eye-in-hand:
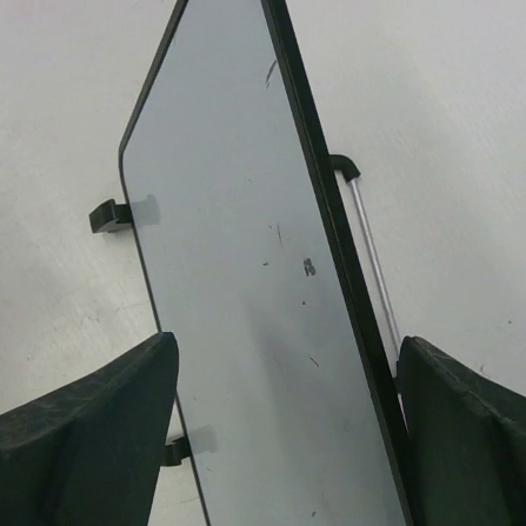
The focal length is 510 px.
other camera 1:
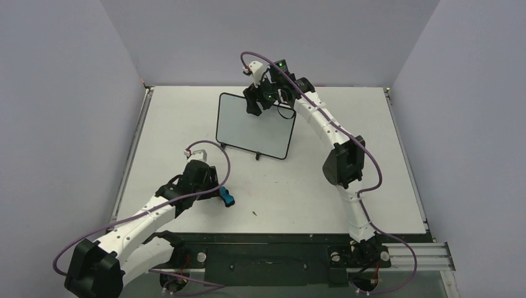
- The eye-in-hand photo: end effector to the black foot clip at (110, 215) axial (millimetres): 152
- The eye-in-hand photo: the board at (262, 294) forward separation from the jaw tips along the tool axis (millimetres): 27
